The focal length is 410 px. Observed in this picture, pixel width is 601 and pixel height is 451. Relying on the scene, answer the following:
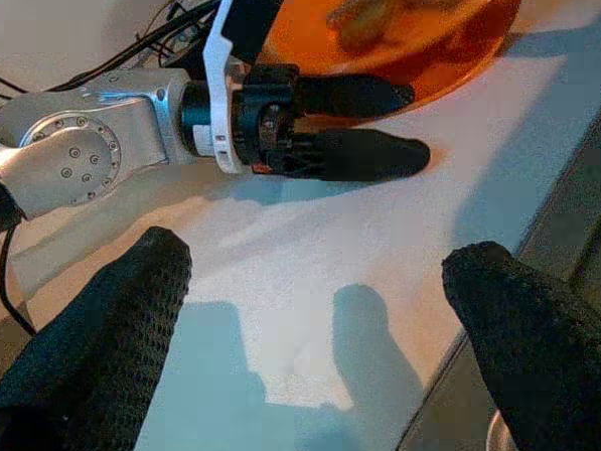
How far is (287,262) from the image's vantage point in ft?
0.683

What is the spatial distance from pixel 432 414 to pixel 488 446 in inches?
0.67

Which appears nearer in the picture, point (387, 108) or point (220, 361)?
point (220, 361)

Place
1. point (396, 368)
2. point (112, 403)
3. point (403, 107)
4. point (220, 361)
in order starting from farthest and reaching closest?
1. point (403, 107)
2. point (220, 361)
3. point (396, 368)
4. point (112, 403)

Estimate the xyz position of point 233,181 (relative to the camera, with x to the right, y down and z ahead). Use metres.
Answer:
(-0.049, -0.032, 0.295)

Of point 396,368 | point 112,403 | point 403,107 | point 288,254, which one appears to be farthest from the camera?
point 403,107

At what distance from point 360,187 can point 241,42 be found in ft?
0.321

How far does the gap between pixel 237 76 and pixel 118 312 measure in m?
0.177

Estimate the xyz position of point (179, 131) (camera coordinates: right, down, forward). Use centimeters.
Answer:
(-7.0, -5.5, 23.3)

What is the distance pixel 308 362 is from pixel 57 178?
0.524ft

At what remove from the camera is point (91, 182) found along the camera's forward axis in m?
0.220

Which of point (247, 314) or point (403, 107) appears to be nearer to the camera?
point (247, 314)

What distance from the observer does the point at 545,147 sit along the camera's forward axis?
183mm

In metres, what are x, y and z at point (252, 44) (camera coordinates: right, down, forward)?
(-0.025, -0.093, 0.207)

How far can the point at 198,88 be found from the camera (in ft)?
0.747

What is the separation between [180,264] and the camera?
96 millimetres

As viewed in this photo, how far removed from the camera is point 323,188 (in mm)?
236

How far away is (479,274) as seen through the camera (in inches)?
3.47

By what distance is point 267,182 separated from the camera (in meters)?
0.270

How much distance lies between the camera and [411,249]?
17.6 cm

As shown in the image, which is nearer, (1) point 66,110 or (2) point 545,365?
(2) point 545,365

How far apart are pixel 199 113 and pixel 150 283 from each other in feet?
0.542

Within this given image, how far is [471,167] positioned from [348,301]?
0.089 m
